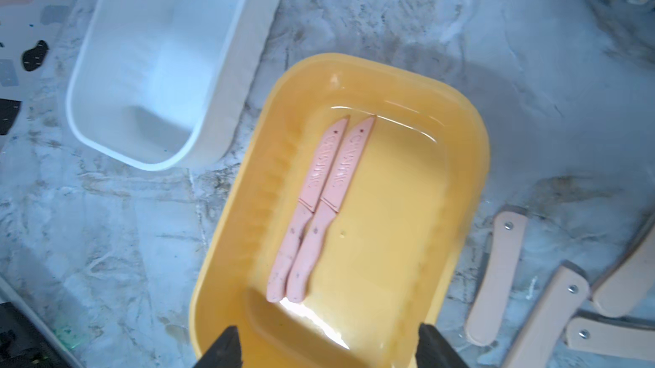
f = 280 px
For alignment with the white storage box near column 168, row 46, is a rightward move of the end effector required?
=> No.
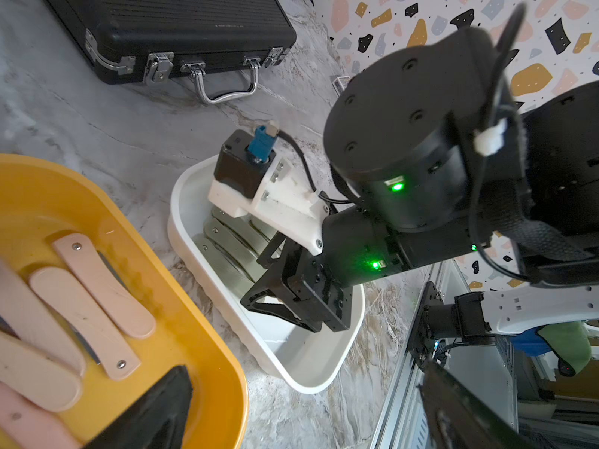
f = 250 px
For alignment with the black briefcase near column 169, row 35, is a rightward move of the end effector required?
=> No.
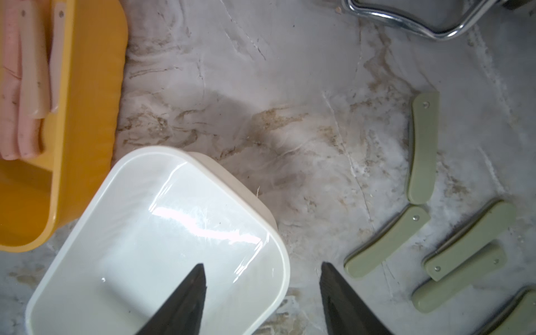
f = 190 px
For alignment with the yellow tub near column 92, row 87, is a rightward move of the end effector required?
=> No.
